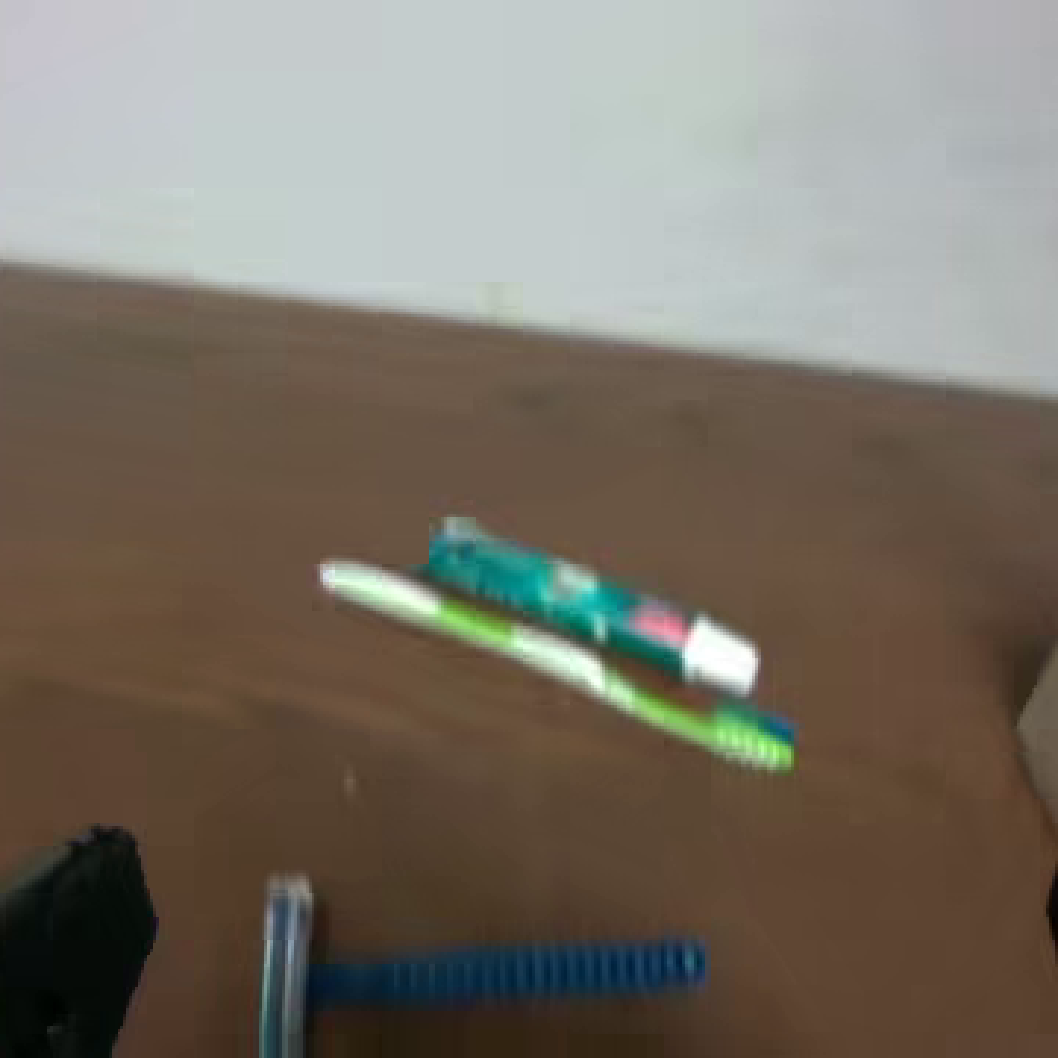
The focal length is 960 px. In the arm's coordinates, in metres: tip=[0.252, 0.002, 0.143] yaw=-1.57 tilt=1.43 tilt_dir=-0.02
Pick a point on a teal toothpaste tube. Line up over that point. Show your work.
Teal toothpaste tube: at (501, 571)
Spot straight below the gripper: below the picture
Offset right in the picture ≈ -0.010 m
Offset up in the picture ≈ 0.241 m
Picture right, in the arm's axes = (cos(yaw), sin(yaw)) = (cos(-1.57), sin(-1.57)) = (0.001, -1.000)
Picture up, in the arm's axes = (-sin(yaw), cos(yaw)) = (1.000, 0.001)
Move = offset right × picture right + offset up × picture up = -0.010 × (0.001, -1.000) + 0.241 × (1.000, 0.001) = (0.241, 0.010) m
Target = tip + move = (0.252, 0.002) + (0.241, 0.010) = (0.493, 0.012) m
Distance to move = √(0.241² + 0.010²) = 0.241 m
Lined up before moving (within 0.02 m)? 0.241 ≥ 0.02, so no
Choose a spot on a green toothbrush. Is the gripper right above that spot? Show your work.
Green toothbrush: at (736, 733)
Spot straight below the gripper: below the picture
Offset right in the picture ≈ 0.076 m
Offset up in the picture ≈ 0.171 m
Picture right, in the arm's axes = (cos(yaw), sin(yaw)) = (cos(-1.57), sin(-1.57)) = (0.001, -1.000)
Picture up, in the arm's axes = (-sin(yaw), cos(yaw)) = (1.000, 0.001)
Move = offset right × picture right + offset up × picture up = 0.076 × (0.001, -1.000) + 0.171 × (1.000, 0.001) = (0.171, -0.076) m
Target = tip + move = (0.252, 0.002) + (0.171, -0.076) = (0.423, -0.074) m
Distance to move = √(0.171² + (-0.076)²) = 0.187 m
Lined up (within 0.02 m)? 0.187 ≥ 0.02, so no
